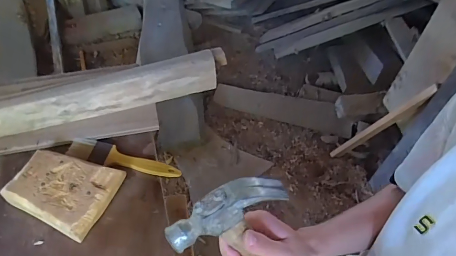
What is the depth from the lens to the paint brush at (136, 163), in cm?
50.1
